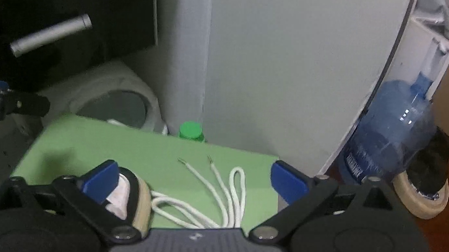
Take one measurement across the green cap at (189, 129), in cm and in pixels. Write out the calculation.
Physical span ≈ 5.0 cm
Endpoints: (179, 128), (202, 132)
Span in the image = sqrt((202 - 179)^2 + (132 - 128)^2) = 23 px
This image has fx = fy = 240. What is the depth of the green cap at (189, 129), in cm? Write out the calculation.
Depth = focal length * physical span / span in the image = 240 * 5.0 / 23 = 52.2 cm
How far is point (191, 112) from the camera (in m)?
0.60
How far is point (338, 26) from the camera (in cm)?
24.5
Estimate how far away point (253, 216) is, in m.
0.33
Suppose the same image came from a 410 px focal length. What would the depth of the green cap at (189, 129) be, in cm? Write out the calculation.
Depth = focal length * physical span / span in the image = 410 * 5.0 / 23 = 89.1 cm
